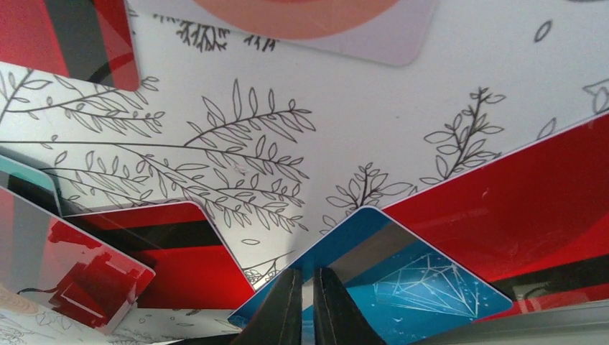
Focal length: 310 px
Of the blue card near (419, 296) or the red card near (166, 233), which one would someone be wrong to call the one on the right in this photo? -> The red card
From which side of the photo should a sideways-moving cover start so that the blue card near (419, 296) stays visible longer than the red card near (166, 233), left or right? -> Left
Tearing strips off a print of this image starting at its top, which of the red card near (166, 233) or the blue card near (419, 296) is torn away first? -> The red card
